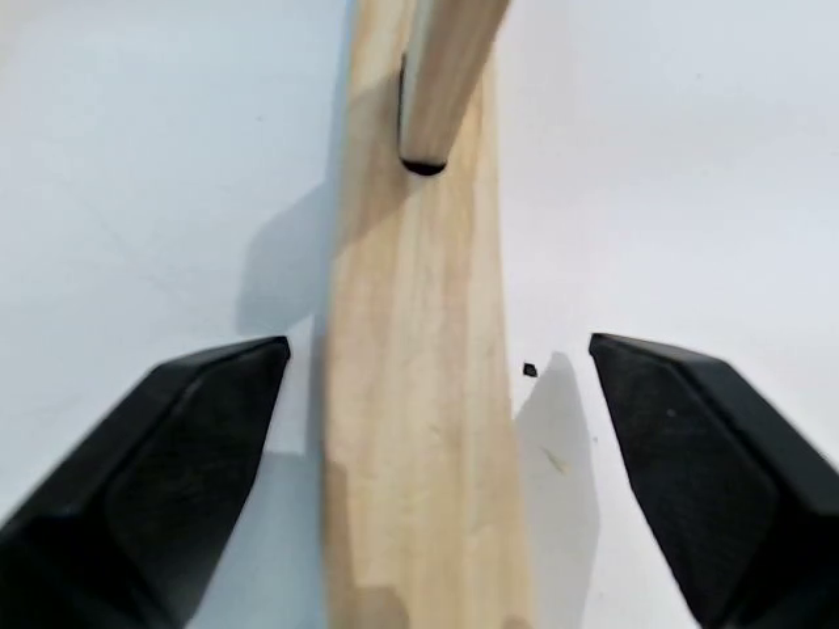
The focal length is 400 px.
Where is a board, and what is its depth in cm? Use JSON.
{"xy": [426, 540], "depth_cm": 7.1}
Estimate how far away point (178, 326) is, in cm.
9.6
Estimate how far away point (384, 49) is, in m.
0.092
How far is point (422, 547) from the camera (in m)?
0.071
